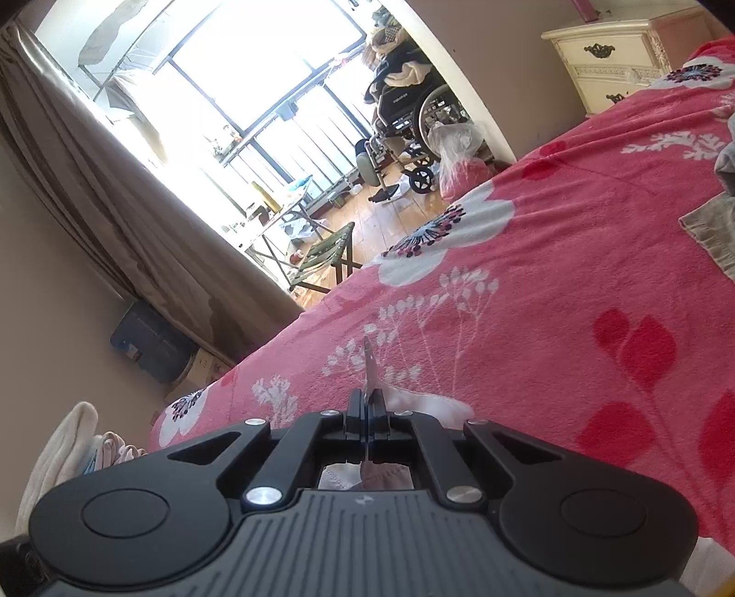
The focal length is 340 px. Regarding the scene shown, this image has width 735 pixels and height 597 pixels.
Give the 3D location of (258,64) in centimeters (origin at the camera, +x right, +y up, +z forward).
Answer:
(-93.0, 220.0, 229.3)

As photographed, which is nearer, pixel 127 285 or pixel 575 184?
pixel 575 184

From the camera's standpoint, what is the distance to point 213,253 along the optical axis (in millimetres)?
1360

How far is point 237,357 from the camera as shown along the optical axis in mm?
1639

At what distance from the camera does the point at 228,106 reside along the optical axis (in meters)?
2.491

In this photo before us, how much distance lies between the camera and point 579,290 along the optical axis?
9.76 inches

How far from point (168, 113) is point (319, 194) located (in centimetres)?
153.9

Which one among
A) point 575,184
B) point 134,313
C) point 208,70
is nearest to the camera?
point 575,184

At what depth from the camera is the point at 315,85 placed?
2.431m

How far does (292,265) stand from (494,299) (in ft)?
7.001

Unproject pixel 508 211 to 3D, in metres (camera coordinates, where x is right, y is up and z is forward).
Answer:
(0.171, 0.125, 0.371)

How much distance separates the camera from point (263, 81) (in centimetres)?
240.0

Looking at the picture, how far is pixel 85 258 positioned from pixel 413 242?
1.752 meters

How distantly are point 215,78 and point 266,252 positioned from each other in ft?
6.039

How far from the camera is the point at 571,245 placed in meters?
0.280

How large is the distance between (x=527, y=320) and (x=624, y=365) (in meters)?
0.097

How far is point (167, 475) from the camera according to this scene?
5.7 centimetres

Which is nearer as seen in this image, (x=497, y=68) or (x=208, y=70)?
(x=497, y=68)

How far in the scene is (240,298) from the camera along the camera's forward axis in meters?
1.498

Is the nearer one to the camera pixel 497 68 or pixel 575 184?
pixel 575 184

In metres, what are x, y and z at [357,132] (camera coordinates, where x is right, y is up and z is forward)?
(-0.069, 1.609, 2.698)

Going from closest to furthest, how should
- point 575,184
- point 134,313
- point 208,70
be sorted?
point 575,184, point 134,313, point 208,70

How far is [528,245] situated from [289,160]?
2.950 metres
